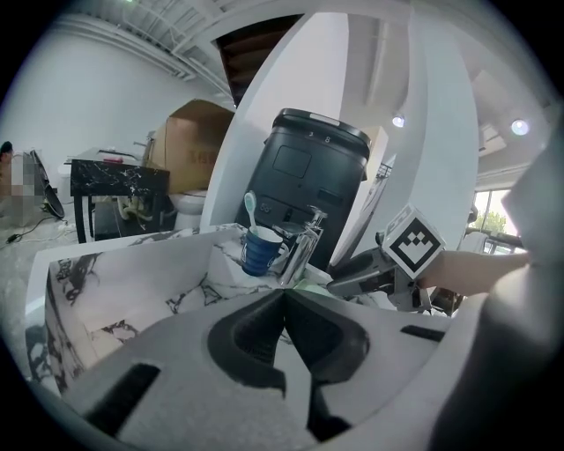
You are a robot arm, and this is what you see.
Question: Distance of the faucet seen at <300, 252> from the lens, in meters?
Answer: Depth: 0.261 m.

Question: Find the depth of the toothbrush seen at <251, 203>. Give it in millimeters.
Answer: Approximately 195 mm.

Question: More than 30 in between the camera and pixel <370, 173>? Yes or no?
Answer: yes

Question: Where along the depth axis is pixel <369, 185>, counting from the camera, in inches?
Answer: Its depth is about 57.0 in.

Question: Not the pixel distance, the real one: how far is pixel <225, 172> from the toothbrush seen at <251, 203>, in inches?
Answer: The distance is about 24.9 in.

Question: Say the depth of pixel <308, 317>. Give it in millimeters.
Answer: 75 mm or so.

